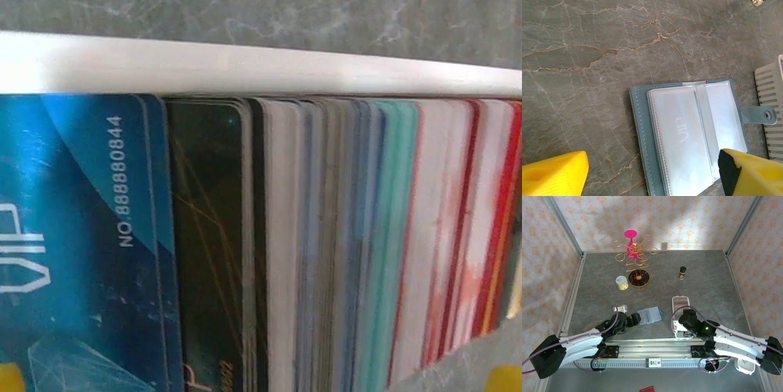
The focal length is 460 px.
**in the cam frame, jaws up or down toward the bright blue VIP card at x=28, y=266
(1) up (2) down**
(1) up

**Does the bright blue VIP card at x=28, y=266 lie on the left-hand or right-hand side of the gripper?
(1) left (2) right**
(1) left

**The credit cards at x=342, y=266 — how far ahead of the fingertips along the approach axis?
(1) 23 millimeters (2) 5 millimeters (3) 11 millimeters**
(1) 23 millimeters

